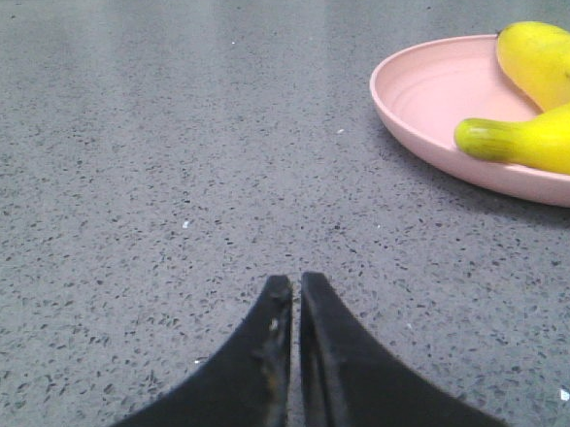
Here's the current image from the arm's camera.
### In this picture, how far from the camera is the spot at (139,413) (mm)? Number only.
60

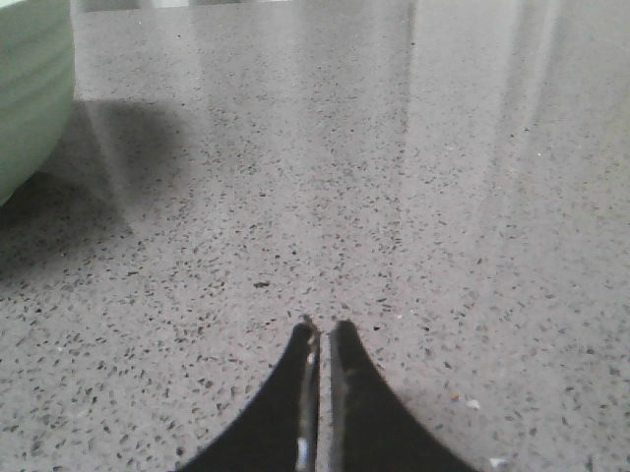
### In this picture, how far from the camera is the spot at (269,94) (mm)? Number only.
352

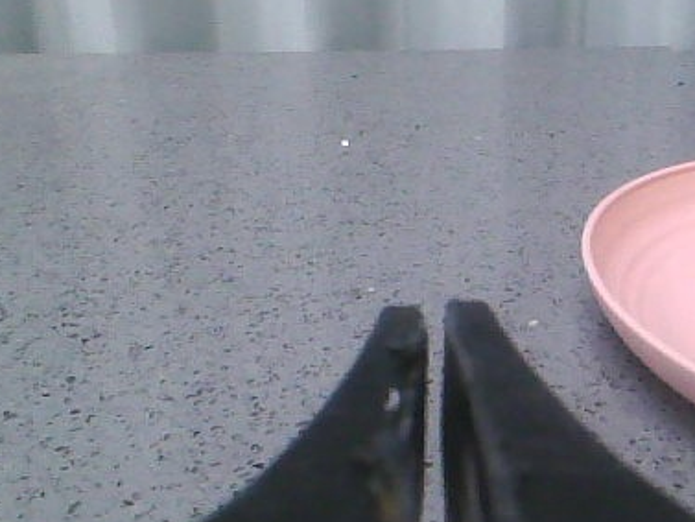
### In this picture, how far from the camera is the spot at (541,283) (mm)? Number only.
344

